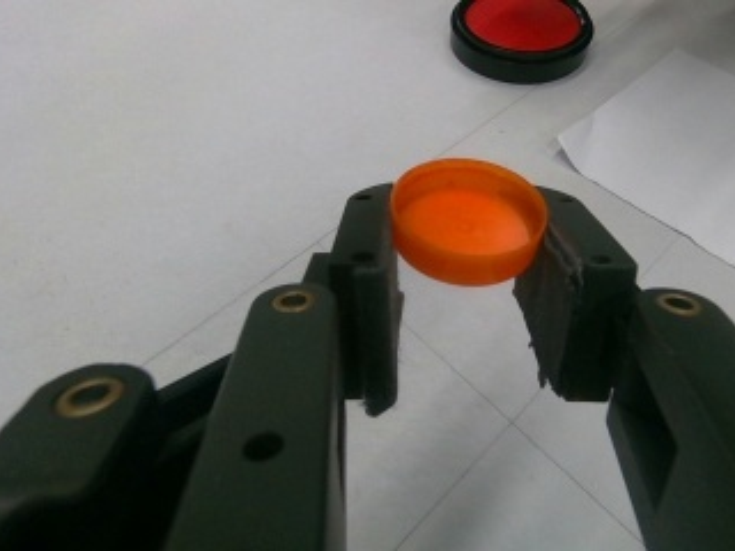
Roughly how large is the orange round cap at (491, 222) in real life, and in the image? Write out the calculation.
Physical span ≈ 3.2 cm
Opposite edges: (393, 222), (547, 222)
Apparent span = 547 - 393 = 154 px
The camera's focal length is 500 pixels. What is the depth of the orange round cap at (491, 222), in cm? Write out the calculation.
Distance from the camera = focal length · physical span / apparent span = 500 · 3.2 / 154 = 10.4 cm
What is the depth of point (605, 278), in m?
0.083
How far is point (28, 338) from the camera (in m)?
0.159
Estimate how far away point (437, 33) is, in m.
0.256
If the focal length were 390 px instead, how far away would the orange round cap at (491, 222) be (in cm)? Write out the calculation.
Distance from the camera = focal length · physical span / apparent span = 390 · 3.2 / 154 = 8.1 cm
